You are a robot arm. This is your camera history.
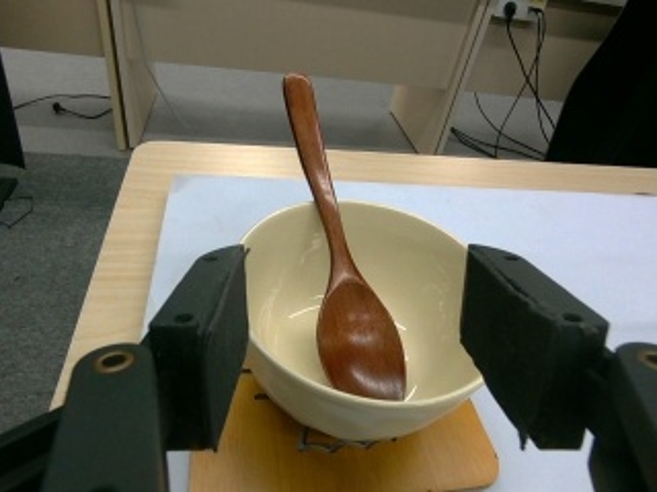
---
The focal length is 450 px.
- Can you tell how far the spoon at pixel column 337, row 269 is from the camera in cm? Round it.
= 22
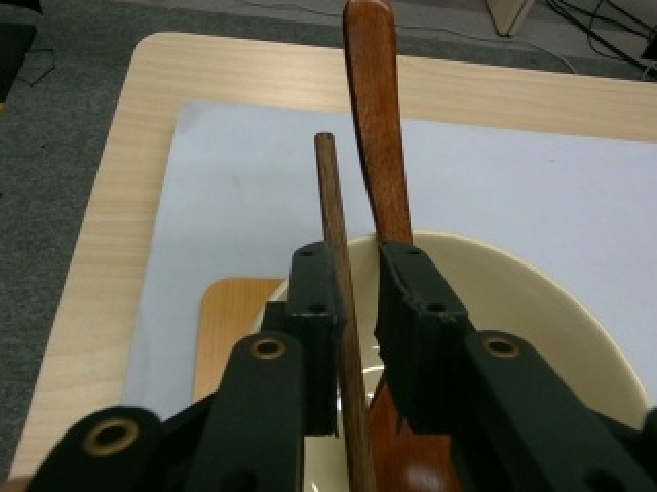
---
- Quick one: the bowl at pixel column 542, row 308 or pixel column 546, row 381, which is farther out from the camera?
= bowl at pixel column 542, row 308
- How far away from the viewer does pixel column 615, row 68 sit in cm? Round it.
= 160
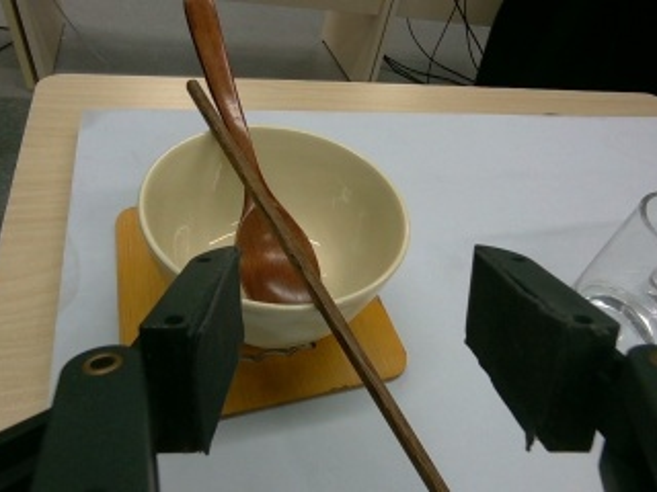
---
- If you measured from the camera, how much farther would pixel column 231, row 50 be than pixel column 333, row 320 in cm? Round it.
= 180
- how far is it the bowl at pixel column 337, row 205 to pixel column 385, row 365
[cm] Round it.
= 9
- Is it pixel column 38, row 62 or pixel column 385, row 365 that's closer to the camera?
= pixel column 385, row 365
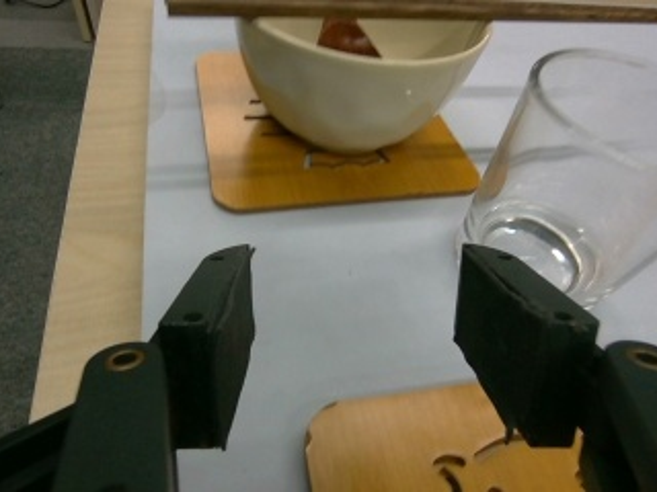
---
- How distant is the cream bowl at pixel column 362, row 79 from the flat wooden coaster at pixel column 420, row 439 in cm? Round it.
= 13
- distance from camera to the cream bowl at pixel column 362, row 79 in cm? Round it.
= 17
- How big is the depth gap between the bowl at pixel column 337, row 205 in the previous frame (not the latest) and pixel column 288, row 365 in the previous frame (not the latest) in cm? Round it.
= 3
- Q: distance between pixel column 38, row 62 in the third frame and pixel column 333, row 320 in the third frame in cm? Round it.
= 171
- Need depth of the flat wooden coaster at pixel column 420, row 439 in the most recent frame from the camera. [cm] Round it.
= 14
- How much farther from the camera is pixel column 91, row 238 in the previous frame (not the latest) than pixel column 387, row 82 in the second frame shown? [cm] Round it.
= 11
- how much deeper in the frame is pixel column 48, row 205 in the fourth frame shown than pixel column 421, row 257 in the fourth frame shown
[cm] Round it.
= 81
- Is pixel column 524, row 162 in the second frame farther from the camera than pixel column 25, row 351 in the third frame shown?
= Yes.
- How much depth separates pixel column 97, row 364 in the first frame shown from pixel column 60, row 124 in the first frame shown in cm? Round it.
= 162
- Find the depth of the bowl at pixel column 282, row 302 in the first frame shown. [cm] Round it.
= 23
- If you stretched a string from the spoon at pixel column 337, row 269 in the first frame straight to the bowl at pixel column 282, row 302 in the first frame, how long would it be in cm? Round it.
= 4
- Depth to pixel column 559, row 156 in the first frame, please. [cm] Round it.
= 160
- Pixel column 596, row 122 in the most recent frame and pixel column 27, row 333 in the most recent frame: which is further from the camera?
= pixel column 27, row 333 in the most recent frame
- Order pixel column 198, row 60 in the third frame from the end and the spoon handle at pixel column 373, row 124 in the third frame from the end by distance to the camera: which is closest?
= spoon handle at pixel column 373, row 124 in the third frame from the end
